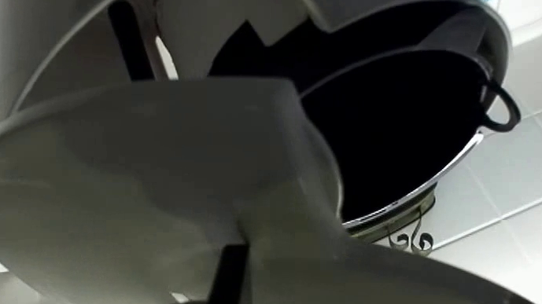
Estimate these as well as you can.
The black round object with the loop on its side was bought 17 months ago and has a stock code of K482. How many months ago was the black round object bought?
The black round object was bought 17 months ago.

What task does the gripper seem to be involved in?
It seems to be reaching toward or handling round kitchenware.

Please give distance of the spot seen at <404, 126> from pixel <274, 96>. Report lengths in centimetres.
15.7

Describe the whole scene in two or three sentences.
Large, smooth grey shapes fill much of the foreground, partly blocking the view. Behind them is a black, round object with a loop on its side, next to a shiny curved rim. Pale tiles and a small dark scroll-shaped decoration can be seen on the right.

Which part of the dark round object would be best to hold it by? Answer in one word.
handle

